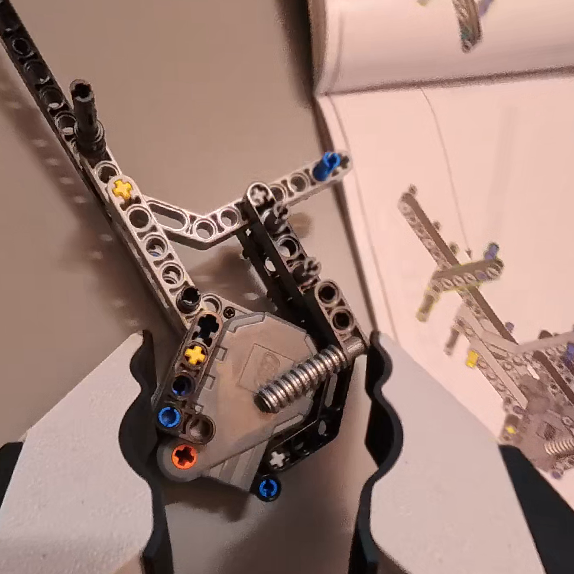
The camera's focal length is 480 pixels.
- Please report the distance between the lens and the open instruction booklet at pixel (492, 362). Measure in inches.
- 6.9 in
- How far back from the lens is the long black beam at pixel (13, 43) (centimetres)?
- 14.8 cm
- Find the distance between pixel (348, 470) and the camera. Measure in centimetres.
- 15.1 cm
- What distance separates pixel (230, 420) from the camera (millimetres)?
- 118 mm
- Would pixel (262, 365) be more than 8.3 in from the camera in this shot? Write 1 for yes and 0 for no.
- 0
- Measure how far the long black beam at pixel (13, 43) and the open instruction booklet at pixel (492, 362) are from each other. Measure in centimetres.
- 18.3 cm
